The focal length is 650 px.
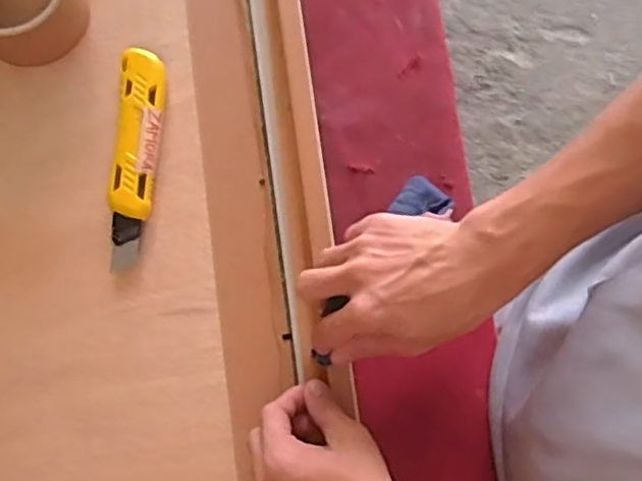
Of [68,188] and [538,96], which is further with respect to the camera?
[538,96]

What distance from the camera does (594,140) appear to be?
0.354 meters

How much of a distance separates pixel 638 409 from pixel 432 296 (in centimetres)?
12.4

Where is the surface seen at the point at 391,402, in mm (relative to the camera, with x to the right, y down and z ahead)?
(51, 117, 472)

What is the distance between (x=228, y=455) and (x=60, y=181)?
236mm

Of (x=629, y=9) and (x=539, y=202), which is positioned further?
(x=629, y=9)

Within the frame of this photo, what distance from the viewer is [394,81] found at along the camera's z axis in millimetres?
534

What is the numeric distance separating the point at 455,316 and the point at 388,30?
0.277 m

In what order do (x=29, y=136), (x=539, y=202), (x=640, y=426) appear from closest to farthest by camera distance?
1. (x=640, y=426)
2. (x=539, y=202)
3. (x=29, y=136)

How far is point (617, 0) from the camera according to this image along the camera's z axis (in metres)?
1.441

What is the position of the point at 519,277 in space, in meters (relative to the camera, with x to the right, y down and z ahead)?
(0.110, 0.021, 0.363)

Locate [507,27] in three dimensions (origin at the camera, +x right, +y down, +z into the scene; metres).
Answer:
(0.409, -0.467, 1.428)

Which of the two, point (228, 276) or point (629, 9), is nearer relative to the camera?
point (228, 276)

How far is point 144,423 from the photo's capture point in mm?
458

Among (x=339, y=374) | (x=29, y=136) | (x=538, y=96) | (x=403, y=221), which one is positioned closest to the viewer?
(x=403, y=221)

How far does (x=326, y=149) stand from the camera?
521mm

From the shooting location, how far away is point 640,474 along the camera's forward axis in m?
0.268

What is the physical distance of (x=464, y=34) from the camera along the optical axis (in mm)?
1415

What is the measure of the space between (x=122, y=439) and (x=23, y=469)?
0.233 ft

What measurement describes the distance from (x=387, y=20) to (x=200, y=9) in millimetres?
154

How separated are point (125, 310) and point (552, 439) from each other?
29.8cm

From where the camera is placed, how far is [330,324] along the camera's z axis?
39.6 cm

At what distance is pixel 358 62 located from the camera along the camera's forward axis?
53.6cm
